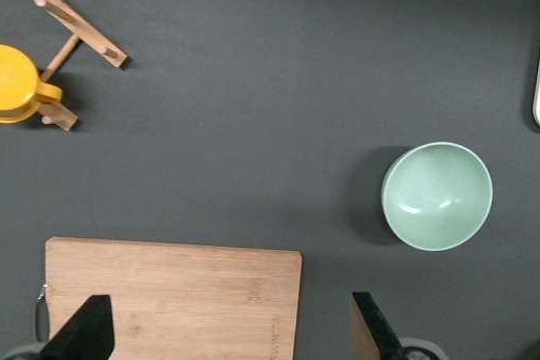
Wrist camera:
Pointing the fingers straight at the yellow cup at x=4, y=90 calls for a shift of 24 centimetres left and 12 centimetres up.
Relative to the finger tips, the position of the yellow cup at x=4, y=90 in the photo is higher.
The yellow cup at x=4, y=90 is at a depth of 40 centimetres.
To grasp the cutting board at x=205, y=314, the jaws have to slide left.
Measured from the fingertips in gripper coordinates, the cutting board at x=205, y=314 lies 6 centimetres left, 17 centimetres down and 36 centimetres forward.
